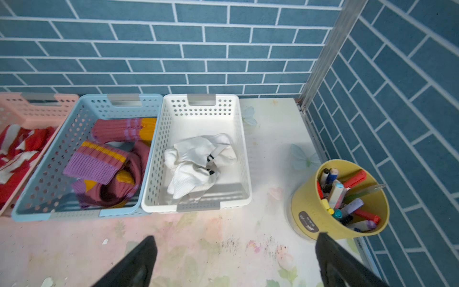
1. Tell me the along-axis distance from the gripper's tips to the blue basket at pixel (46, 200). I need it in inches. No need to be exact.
7
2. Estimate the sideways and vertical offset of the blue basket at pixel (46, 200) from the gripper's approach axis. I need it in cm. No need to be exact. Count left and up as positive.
[38, -14]
